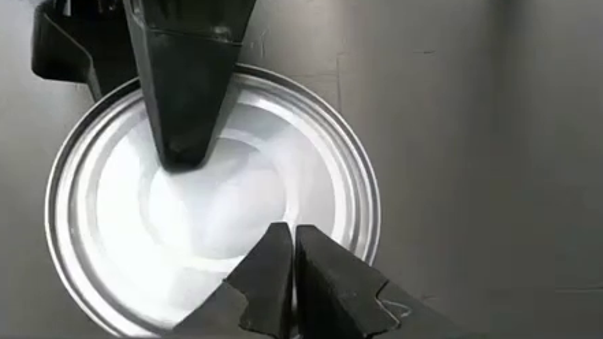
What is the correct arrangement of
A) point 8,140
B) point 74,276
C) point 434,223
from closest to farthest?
point 74,276, point 434,223, point 8,140

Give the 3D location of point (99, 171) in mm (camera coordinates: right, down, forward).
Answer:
(-54, 1, 113)

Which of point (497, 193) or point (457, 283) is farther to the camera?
point (497, 193)

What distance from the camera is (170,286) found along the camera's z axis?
10.3 centimetres

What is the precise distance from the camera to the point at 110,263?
0.342 feet

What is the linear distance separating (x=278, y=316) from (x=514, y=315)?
88 millimetres

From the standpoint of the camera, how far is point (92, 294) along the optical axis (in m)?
0.101

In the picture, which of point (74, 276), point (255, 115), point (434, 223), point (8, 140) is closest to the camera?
point (74, 276)

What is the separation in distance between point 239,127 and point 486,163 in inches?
3.59

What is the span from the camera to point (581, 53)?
7.81 inches

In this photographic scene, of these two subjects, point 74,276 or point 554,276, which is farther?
point 554,276

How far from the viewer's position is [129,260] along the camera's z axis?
0.345 ft

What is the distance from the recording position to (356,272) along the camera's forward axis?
8.0 cm

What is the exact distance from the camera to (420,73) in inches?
8.07

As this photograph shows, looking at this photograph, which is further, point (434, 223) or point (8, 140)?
point (8, 140)

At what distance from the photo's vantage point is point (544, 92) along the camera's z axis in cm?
18.5

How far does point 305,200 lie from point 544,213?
0.267 ft

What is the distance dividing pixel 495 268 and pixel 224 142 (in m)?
0.086

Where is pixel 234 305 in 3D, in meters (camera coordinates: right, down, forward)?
(-0.010, 0.020, 0.065)

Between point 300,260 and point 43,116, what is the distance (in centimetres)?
19.7

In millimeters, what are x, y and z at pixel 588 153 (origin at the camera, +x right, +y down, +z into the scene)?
(97, -5, 161)

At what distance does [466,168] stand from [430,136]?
0.021 meters

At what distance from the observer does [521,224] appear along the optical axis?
0.145m
